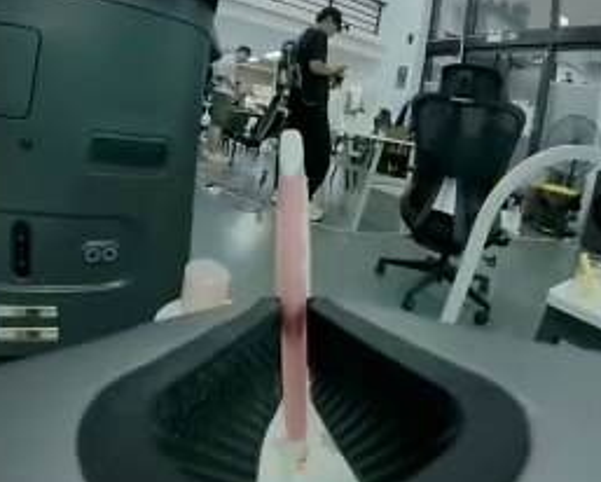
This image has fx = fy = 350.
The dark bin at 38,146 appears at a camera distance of 0.40 m.
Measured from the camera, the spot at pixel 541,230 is 3.75 m away.
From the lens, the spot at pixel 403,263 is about 2.05 m away.
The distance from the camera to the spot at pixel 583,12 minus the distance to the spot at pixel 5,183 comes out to 3.12 m.
